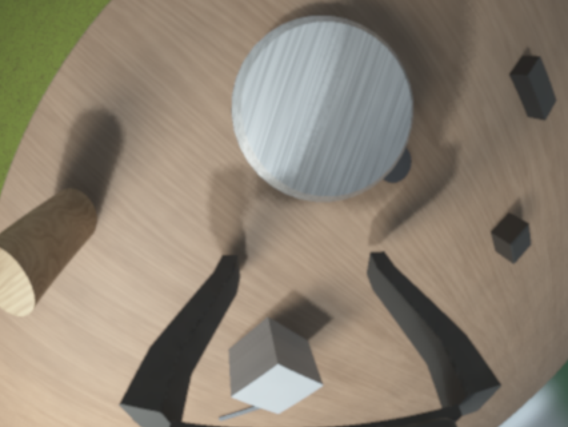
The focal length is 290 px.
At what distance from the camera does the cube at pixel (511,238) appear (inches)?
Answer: roughly 7.2 inches
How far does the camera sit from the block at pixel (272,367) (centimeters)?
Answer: roughly 15.2 centimeters
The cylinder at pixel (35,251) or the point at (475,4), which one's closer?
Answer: the cylinder at pixel (35,251)
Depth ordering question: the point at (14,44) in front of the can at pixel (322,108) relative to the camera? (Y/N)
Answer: N
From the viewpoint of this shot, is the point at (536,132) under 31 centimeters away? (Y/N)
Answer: Y
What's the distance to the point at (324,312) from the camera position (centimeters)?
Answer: roughly 19.9 centimeters
